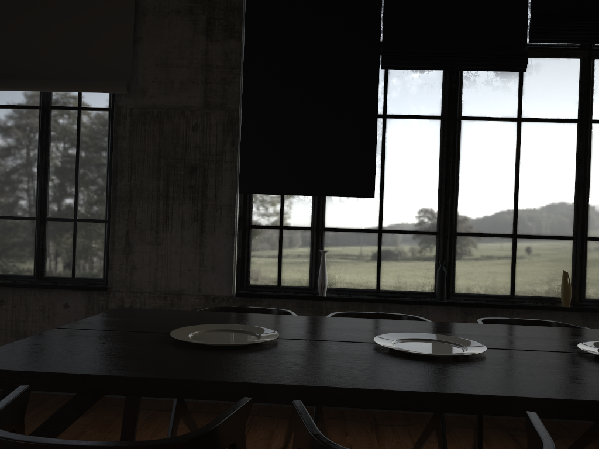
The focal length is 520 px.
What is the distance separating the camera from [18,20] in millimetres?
4698

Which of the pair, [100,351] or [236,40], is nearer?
[100,351]

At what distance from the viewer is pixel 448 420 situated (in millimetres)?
4432

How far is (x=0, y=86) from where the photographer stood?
181 inches

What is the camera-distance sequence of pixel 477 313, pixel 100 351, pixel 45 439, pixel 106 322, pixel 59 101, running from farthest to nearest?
pixel 59 101, pixel 477 313, pixel 106 322, pixel 100 351, pixel 45 439

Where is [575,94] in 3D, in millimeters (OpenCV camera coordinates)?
(2437, -1298, 4580)

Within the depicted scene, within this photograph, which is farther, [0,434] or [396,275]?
[396,275]

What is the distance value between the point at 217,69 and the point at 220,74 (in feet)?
0.15

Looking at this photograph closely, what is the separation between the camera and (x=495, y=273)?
4.62 meters

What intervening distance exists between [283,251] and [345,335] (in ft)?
6.78

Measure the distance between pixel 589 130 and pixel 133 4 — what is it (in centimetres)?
419

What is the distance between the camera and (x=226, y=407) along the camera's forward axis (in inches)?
179

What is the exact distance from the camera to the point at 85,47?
4665 mm

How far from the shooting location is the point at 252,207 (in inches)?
186

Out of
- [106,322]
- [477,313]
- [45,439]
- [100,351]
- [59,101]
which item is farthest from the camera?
[59,101]

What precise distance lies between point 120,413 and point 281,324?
2.11 meters

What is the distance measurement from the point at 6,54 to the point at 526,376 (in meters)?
4.97

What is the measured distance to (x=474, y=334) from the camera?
9.62ft

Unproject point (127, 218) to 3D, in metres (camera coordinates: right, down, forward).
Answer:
(-1.56, -0.20, 4.69)

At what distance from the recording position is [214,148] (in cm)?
465

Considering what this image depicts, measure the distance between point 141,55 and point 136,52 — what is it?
0.06m

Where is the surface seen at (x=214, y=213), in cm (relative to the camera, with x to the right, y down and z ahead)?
(-76, -25, 465)
